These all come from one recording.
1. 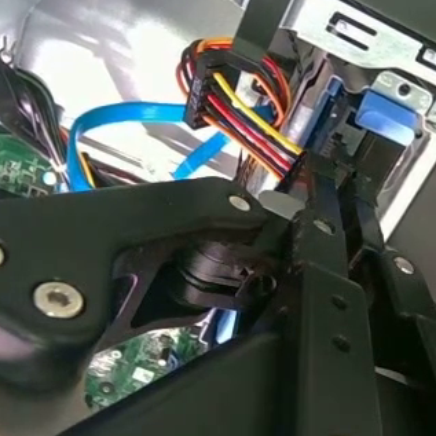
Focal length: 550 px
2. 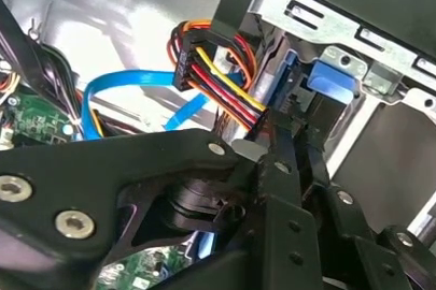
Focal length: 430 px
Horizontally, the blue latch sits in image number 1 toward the right.
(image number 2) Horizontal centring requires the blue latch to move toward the left.
